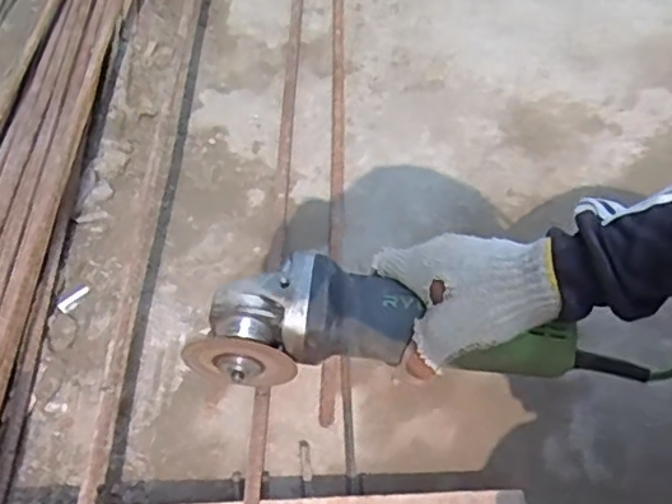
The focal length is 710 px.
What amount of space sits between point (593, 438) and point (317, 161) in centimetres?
42.3

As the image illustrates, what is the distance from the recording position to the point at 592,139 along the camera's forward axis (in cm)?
86.9

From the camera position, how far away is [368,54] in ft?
3.148

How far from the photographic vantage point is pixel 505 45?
96.3 cm

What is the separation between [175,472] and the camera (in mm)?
603

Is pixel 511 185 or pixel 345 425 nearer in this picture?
pixel 345 425

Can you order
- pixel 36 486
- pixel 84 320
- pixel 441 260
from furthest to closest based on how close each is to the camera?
pixel 84 320
pixel 36 486
pixel 441 260

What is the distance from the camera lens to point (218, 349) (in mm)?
506

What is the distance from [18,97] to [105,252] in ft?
0.793

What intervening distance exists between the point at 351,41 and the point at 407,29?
3.32 inches

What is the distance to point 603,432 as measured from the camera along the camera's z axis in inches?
24.48

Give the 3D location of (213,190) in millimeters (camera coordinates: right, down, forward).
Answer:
(-139, -70, 810)

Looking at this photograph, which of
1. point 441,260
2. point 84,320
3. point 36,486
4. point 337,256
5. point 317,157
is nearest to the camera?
point 441,260

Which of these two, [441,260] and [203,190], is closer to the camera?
[441,260]

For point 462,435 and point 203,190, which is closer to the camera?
point 462,435

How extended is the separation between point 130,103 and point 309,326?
1.648 feet

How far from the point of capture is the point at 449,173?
83.5 cm

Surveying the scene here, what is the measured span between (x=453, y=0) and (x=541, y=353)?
0.663 metres

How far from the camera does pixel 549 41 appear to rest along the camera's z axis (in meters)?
0.966

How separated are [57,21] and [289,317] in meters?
0.638

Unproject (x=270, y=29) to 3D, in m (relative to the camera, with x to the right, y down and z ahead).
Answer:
(-0.090, -0.305, 0.981)

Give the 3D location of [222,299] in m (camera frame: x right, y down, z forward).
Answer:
(-0.083, 0.035, 0.517)

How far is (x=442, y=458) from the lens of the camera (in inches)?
24.30
